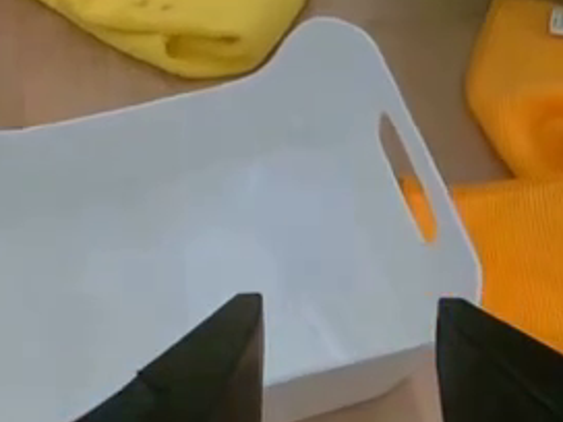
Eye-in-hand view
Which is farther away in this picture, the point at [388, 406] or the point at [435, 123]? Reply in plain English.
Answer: Looks like the point at [435, 123].
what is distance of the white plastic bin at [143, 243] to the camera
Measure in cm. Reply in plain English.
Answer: It's about 29.0 centimetres away.
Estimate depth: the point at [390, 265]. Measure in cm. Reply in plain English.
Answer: 26.5 centimetres or so.
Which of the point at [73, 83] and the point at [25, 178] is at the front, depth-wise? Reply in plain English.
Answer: The point at [25, 178] is closer.
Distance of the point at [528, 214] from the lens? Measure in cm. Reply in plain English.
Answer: Around 27.0 centimetres.
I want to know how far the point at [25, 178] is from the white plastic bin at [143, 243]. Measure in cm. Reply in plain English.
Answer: My estimate is 5.5 centimetres.
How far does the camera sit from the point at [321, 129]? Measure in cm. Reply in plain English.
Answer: 28.2 centimetres or so.
